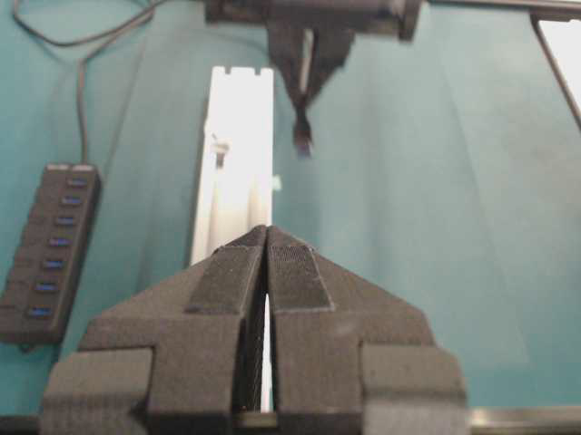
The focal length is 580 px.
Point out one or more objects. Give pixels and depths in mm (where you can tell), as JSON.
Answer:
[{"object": "rail", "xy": [238, 163], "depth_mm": 503}, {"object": "plug", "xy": [301, 136]}]

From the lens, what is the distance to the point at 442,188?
1.725ft

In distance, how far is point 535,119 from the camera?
0.595 metres

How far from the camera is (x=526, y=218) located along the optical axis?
0.507m

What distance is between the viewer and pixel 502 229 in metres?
0.498

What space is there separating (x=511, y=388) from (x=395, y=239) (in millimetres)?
145

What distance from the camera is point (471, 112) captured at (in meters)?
0.596

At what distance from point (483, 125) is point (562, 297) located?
203 millimetres

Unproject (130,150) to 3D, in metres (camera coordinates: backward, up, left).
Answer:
(-0.536, 0.060, 0.138)

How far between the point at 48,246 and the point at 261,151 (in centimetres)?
19.4

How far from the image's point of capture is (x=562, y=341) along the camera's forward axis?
43.1 centimetres

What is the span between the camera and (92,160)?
1.726 feet

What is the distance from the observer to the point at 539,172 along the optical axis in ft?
1.787

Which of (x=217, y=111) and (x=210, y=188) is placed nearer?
(x=210, y=188)

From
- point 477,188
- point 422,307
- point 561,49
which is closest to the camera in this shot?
point 422,307

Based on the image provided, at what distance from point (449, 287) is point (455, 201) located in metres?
0.094

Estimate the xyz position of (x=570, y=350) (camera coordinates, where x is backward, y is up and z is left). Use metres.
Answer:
(-0.426, -0.100, -0.216)

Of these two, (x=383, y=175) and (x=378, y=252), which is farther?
(x=383, y=175)
